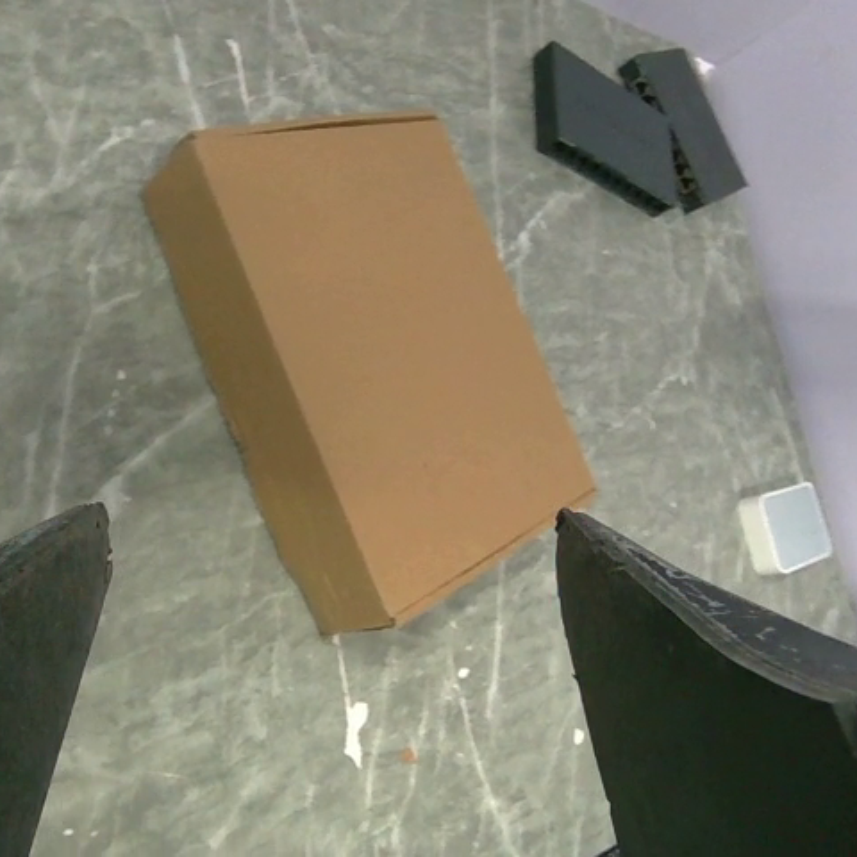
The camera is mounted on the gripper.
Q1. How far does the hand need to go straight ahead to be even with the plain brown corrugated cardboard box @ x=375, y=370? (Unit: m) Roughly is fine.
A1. 0.20 m

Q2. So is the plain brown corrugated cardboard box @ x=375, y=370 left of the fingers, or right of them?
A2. Right

